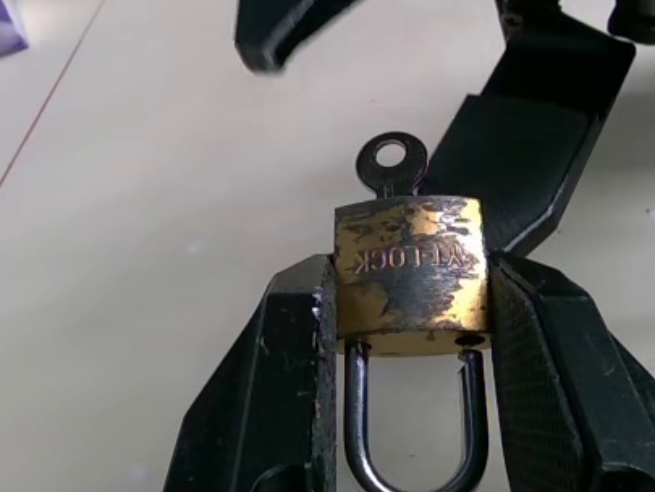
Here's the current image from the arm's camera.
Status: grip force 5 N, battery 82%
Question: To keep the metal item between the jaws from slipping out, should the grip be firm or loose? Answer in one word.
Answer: Firm

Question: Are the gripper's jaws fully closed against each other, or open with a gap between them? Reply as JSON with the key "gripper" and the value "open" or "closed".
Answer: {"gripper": "open"}

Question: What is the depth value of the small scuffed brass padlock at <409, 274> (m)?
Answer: 0.095 m

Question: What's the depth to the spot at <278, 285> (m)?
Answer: 0.083 m

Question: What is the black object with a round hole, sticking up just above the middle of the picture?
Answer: A key

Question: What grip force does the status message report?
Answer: The reported grip force is 5 N.

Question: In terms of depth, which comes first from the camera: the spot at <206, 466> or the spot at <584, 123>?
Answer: the spot at <206, 466>

